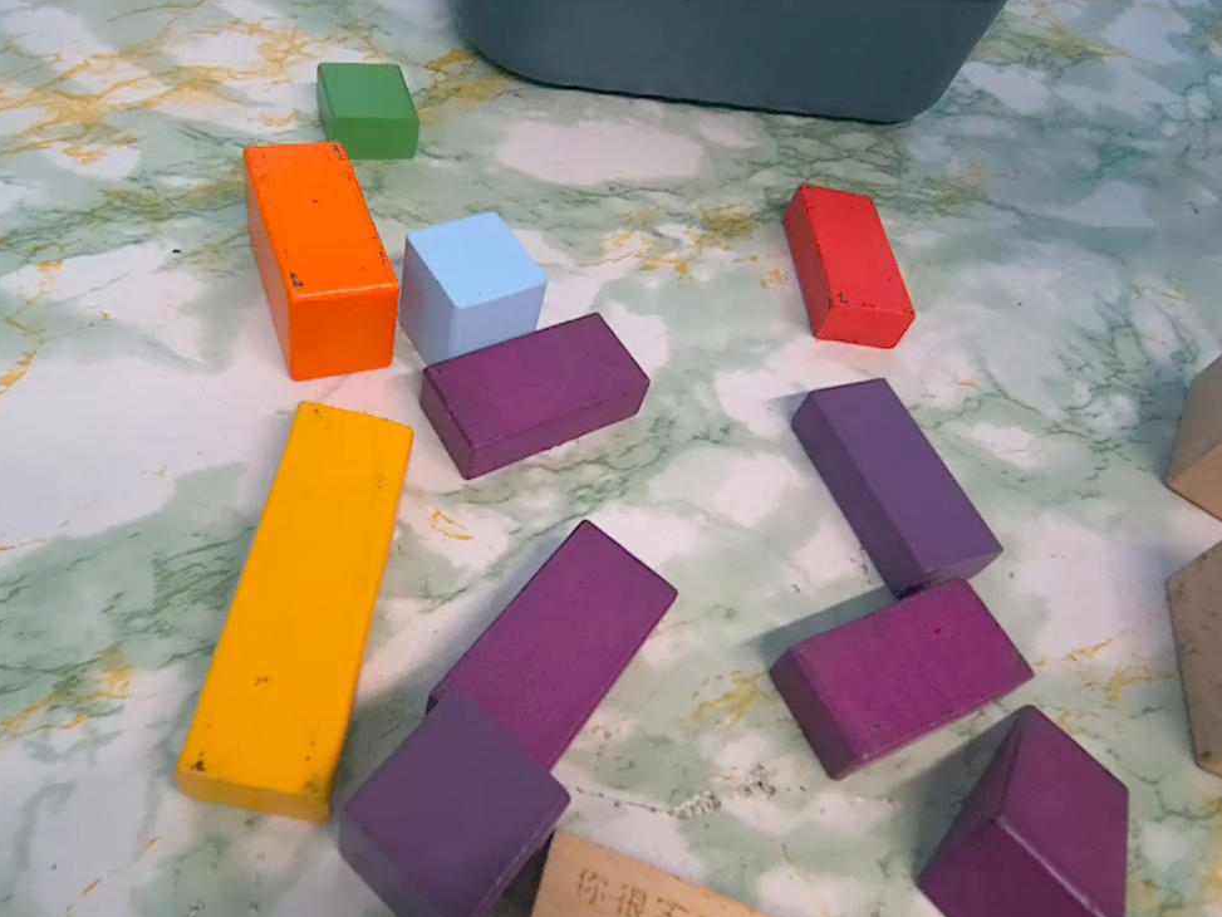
Using a heat-style depth colormap where near is light and far is dark, would the red block at (855, 295) or the purple cube at (1024, 876) be the darker patch? Answer the purple cube at (1024, 876) or the red block at (855, 295).
Answer: The red block.
Which direction should a lid resting on the purple cube at (1024, 876) be shifted in the image to cover the purple bar at (554, 385) instead, right or left?
Answer: Left.
Someone faces the lens and wants the purple bar at (554, 385). Starting from the red block at (855, 295), which way should they reach, their right or left?
Answer: Right.
For someone standing across from the camera and looking straight back at it, is the purple brick at (546, 661) to the left or right of the purple cube at (1024, 876)?
Answer: Right.
Is a left pan the correct fix for the red block at (855, 295) being off-centre?
Answer: No.
